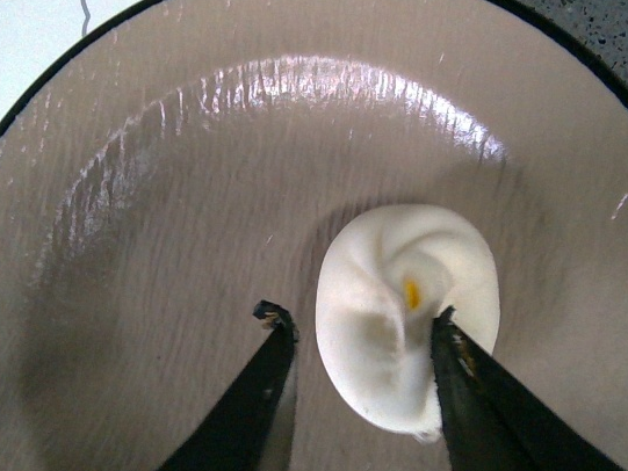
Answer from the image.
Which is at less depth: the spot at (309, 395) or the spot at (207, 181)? spot at (309, 395)
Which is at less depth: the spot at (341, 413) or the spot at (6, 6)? spot at (341, 413)
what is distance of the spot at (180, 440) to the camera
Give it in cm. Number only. 14.1
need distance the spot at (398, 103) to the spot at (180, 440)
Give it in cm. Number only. 12.3
